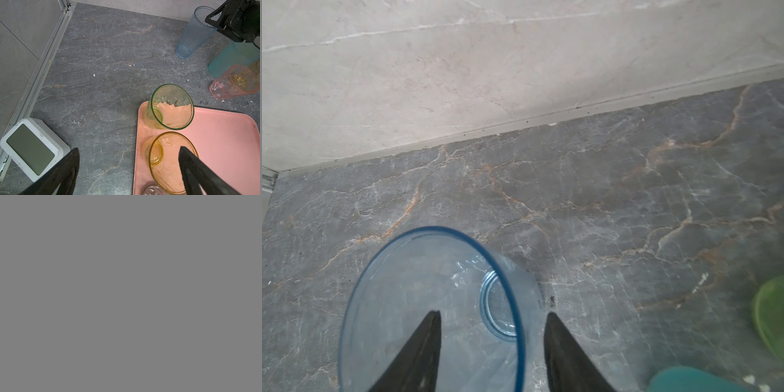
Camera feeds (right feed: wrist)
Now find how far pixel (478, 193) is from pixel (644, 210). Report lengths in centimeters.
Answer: It comes to 16.2 centimeters.
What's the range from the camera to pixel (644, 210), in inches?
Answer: I'd estimate 8.2 inches.
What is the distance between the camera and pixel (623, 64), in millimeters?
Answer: Roughly 219 millimeters.
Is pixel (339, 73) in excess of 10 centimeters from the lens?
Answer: yes
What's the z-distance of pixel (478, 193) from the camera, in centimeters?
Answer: Approximately 24.9 centimeters.
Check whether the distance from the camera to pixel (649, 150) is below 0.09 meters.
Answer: no
